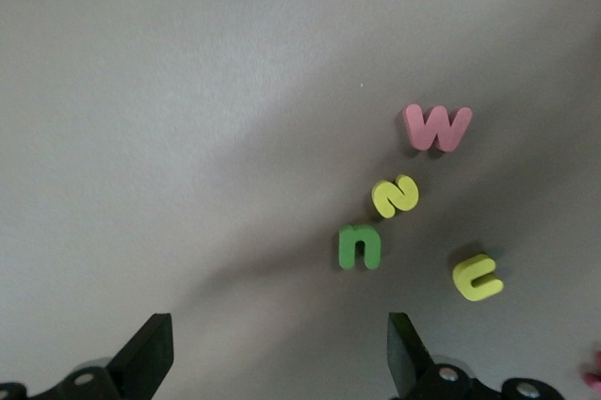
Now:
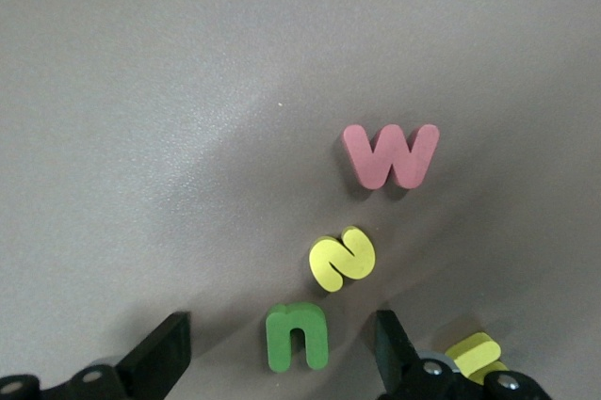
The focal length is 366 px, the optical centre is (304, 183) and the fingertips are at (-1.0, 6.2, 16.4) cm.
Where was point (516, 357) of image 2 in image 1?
[505, 272]
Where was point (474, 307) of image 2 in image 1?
[480, 236]
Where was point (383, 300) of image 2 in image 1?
[419, 227]
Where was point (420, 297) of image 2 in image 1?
[444, 227]
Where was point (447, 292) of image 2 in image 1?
[463, 224]
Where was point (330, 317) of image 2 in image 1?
[382, 235]
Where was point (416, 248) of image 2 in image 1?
[446, 193]
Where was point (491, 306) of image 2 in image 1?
[493, 236]
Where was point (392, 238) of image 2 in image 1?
[431, 185]
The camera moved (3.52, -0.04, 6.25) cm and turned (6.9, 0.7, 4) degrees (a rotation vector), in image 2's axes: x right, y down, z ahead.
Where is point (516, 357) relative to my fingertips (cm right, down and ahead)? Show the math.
Same point in image 1: (505, 272)
Lens distortion: small
Corrected for the turn = (505, 272) rotated by (-6.9, -0.7, -4) degrees = (514, 305)
Disparity in y = 305 - 357 = -52 px
Pixels from centre = 305 - 183 = 122 px
Depth = (focal length * move down - pixels from centre * move ahead) / disparity = (366 * (-0.04) - 122 * 6.25) / (-52) = (-14.64 - 762.5) / (-52) = -777.14 / (-52) = 14.9 cm
Right of the camera = (x - centre x) * depth / focal length = (516 - 304) * 14.9 / 366 = 8.6 cm
Down from the camera = (y - centre y) * depth / focal length = (357 - 183) * 14.9 / 366 = 7.1 cm
Offset = (right, down, depth) - fingertips = (8.6, 7.1, 14.9) - (-1.0, 6.2, 16.4) = (9.6, 0.9, -1.5) cm
Between the fingers? no
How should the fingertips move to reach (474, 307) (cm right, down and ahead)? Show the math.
Same point in image 1: (480, 236)
Lens distortion: small
Corrected for the turn = (480, 236) rotated by (-6.9, -0.7, -4) degrees = (483, 269)
Disparity in y = 269 - 307 = -38 px
Pixels from centre = 269 - 183 = 86 px
Depth = (focal length * move down - pixels from centre * move ahead) / disparity = (366 * (-0.04) - 86 * 6.25) / (-38) = (-14.64 - 537.5) / (-38) = -552.14 / (-38) = 14.5 cm
Right of the camera = (x - centre x) * depth / focal length = (474 - 304) * 14.5 / 366 = 6.7 cm
Down from the camera = (y - centre y) * depth / focal length = (307 - 183) * 14.5 / 366 = 4.9 cm
Offset = (right, down, depth) - fingertips = (6.7, 4.9, 14.5) - (-1.0, 6.2, 16.4) = (7.7, -1.3, -1.9) cm
Between the fingers? no
